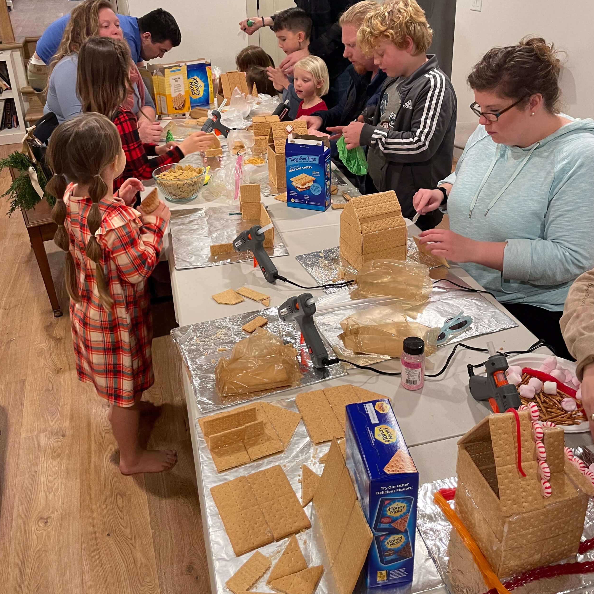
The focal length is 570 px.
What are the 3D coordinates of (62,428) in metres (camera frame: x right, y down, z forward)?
(-0.99, 0.56, 2.39)

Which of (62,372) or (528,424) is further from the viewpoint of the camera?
(62,372)

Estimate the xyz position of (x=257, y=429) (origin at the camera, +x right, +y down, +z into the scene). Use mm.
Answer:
(-84, 286, 1222)

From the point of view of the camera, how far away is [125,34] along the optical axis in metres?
3.77

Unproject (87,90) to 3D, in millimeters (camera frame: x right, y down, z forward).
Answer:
(-848, -834, 2277)

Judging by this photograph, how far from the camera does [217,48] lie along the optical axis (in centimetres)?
539

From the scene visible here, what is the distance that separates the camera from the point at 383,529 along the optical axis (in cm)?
86

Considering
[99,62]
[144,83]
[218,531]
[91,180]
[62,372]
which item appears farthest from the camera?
[144,83]

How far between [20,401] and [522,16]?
3.75 meters

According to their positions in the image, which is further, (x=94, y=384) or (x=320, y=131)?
(x=320, y=131)

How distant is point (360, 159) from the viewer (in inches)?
109

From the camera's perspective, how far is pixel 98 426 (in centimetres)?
240

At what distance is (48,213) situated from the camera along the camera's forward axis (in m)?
3.03

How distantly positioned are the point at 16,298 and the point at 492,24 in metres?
3.71

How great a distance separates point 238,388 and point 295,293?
1.59 feet

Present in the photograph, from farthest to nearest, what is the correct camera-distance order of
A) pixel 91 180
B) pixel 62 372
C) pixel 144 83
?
pixel 144 83
pixel 62 372
pixel 91 180

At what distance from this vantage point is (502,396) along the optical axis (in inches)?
46.5

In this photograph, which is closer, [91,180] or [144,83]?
[91,180]

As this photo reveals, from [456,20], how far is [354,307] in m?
3.84

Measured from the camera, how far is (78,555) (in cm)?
188

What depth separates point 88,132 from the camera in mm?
1654

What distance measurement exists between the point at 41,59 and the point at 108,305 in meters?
2.85

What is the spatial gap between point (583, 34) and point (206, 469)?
326 centimetres
